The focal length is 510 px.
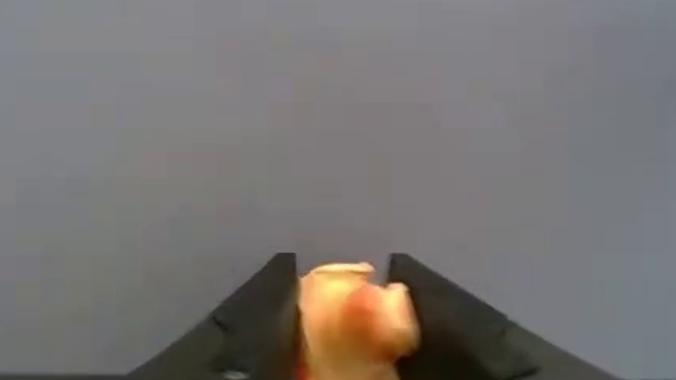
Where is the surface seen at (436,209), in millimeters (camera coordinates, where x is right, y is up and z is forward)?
(24, -5, 130)

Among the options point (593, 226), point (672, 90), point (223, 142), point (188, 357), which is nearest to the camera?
point (188, 357)

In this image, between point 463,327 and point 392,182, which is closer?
point 463,327

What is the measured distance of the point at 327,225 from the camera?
120 millimetres

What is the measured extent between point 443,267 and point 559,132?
0.185 feet

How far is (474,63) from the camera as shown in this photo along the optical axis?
5.84 inches

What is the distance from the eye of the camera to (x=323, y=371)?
9.0cm

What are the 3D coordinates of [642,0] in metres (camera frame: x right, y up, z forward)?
(0.101, 0.063, 0.177)

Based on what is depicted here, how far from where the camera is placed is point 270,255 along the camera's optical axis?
0.114 metres

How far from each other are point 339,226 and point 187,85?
0.050 m

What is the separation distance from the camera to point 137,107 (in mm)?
116

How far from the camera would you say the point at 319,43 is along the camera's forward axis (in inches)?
5.36

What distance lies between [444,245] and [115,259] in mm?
77

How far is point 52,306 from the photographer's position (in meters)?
0.098

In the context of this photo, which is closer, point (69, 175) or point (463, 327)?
point (463, 327)

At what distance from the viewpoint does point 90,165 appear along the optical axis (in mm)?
109

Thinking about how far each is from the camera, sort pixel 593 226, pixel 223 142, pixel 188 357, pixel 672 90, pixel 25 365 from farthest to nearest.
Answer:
pixel 672 90 > pixel 593 226 > pixel 223 142 > pixel 25 365 > pixel 188 357

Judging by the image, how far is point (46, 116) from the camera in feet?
0.359

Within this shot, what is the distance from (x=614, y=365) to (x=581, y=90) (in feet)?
0.254

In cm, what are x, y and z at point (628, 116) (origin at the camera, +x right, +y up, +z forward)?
(8.6, 2.2, 15.8)

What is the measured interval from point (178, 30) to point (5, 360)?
0.084 metres

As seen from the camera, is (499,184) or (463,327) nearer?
(463,327)

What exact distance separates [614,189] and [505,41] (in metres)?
0.052
